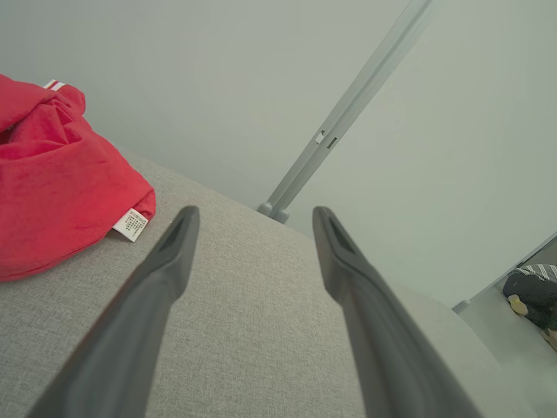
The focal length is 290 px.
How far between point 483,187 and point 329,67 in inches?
22.51

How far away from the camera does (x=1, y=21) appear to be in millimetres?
456

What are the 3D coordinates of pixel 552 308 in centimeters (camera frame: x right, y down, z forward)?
(211.8, 77.2, 234.1)

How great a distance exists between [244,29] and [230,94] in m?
0.129

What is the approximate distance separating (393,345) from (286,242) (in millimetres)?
366

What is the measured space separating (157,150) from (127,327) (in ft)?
2.210

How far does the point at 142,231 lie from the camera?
0.275m

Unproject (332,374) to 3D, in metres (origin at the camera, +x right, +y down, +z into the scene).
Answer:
(0.052, 0.159, 0.283)

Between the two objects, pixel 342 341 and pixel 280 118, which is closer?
pixel 342 341

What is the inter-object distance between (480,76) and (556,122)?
0.277m

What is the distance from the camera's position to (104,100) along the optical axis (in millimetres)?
576

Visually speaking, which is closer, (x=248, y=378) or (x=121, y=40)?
(x=248, y=378)

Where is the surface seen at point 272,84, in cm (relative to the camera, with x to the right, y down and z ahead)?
(-1.1, -26.8, 60.2)

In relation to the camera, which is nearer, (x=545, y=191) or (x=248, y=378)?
(x=248, y=378)

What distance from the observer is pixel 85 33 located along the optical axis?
0.494 m

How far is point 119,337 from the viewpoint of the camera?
60mm

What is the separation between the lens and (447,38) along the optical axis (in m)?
0.596

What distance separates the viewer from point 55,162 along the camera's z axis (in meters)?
0.184

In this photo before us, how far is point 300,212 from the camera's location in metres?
0.819

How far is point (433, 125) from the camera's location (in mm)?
705

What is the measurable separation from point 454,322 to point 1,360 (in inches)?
27.17

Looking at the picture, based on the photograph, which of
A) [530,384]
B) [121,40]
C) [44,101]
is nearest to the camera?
[44,101]

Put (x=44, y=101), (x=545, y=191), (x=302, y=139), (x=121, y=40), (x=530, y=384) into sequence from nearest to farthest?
(x=44, y=101), (x=121, y=40), (x=302, y=139), (x=545, y=191), (x=530, y=384)
